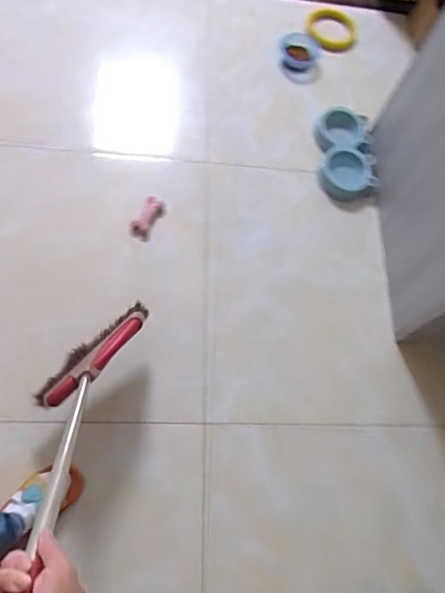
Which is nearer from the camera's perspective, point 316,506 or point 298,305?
point 316,506

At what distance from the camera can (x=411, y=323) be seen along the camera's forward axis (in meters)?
1.37

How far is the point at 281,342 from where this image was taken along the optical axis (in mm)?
1400

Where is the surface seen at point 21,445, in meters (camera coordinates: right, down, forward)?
(-0.495, 0.366, 1.243)

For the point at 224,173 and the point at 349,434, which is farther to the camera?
the point at 224,173

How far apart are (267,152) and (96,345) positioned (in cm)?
97.2

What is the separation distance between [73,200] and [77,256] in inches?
7.87

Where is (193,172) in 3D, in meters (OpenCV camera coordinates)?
(-0.092, -0.389, 1.550)

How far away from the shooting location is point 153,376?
1332mm

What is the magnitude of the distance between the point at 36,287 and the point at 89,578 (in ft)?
2.52

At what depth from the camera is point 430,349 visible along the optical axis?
4.480 ft

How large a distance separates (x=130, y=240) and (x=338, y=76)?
0.96 m

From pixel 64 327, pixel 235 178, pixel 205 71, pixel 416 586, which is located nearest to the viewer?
pixel 416 586

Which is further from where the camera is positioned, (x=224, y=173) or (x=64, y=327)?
(x=224, y=173)

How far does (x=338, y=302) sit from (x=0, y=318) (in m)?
0.96

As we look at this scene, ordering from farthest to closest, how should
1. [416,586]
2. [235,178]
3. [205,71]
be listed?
[205,71], [235,178], [416,586]

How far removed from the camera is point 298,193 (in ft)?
5.16

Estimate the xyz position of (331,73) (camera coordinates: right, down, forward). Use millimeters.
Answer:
(385, -793, 1739)

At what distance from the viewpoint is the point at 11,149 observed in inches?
63.34

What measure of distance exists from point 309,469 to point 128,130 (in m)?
1.40

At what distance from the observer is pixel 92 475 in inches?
48.19

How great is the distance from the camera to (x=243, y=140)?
173.7 cm

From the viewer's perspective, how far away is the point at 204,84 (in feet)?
5.79
